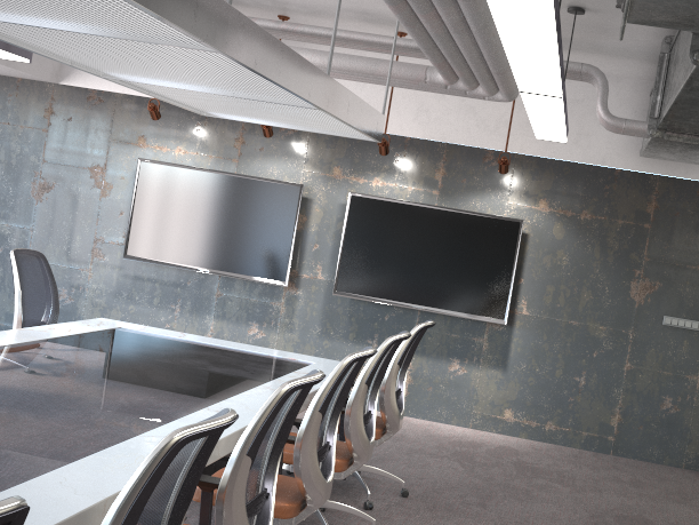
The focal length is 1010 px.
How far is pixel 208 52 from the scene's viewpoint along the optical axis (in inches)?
165

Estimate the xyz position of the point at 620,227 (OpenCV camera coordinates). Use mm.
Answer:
(2417, -317, 8866)

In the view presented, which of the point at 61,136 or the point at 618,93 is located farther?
the point at 61,136

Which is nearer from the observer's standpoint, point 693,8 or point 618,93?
point 693,8

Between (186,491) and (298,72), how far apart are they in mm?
2772

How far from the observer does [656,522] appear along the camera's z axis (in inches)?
267

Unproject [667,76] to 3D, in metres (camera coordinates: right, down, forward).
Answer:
(2.16, -1.27, 6.74)

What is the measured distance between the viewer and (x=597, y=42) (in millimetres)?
7644

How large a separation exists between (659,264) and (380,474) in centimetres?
367

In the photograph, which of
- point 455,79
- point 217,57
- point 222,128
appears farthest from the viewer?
point 222,128

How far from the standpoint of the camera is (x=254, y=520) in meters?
3.74

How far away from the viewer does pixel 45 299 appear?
7.06 metres

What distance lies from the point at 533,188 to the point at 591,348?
5.01ft

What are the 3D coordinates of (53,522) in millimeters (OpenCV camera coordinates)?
(-824, 725, 2915)

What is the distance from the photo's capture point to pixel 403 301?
9.18 metres

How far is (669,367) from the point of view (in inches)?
346

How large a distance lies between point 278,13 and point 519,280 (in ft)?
10.3

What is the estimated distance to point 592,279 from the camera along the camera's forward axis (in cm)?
893

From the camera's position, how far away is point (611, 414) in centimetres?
890

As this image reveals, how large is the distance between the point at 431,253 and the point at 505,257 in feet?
2.21

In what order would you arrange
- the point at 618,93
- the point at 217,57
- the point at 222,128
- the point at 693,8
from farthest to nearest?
the point at 222,128 > the point at 618,93 > the point at 217,57 > the point at 693,8

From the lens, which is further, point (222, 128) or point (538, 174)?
point (222, 128)

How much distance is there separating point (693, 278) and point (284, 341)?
12.4ft
